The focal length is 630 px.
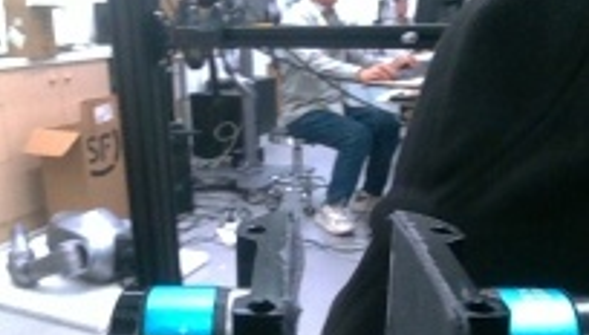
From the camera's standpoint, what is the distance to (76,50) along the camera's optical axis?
3.421 m

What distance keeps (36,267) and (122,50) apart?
1363 mm

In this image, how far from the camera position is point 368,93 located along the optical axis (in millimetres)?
3264

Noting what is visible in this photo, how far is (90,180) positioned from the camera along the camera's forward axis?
2.904 metres

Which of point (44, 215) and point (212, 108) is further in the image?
point (212, 108)

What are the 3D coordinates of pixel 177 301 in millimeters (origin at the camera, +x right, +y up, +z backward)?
(-16, -19, -86)

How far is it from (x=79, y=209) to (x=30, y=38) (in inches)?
33.85

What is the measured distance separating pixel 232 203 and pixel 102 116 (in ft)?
2.919

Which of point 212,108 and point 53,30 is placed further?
point 212,108

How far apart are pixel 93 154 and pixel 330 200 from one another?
115.3 cm

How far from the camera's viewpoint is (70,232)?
2345 millimetres

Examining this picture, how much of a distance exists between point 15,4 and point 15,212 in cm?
98.3

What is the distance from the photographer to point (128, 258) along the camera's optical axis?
236.9 cm

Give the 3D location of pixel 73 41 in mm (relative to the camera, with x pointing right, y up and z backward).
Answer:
(-1252, 703, -3619)

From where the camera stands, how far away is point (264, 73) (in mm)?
4172

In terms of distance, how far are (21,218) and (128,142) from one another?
1.950 metres

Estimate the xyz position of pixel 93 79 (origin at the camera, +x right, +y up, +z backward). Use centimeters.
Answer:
(-107.9, 46.5, -341.7)

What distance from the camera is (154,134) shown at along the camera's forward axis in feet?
4.418

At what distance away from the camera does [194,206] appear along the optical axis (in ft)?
11.353

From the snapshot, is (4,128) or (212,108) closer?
(4,128)

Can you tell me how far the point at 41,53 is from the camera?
313.8 cm
